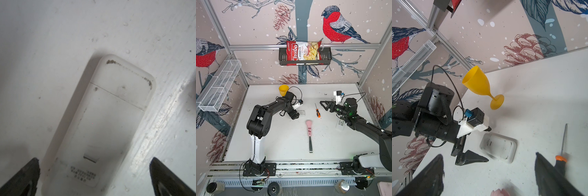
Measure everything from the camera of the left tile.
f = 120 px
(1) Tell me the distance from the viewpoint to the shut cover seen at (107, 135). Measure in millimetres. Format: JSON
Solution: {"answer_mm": 101}
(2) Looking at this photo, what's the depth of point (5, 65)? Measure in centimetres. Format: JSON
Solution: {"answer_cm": 10.7}
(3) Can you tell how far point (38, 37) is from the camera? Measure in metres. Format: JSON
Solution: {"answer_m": 0.107}
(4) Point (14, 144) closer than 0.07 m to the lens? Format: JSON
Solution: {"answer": false}
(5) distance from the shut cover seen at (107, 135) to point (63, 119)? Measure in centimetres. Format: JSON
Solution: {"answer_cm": 4.4}
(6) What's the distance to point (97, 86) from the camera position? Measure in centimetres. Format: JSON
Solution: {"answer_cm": 9.7}
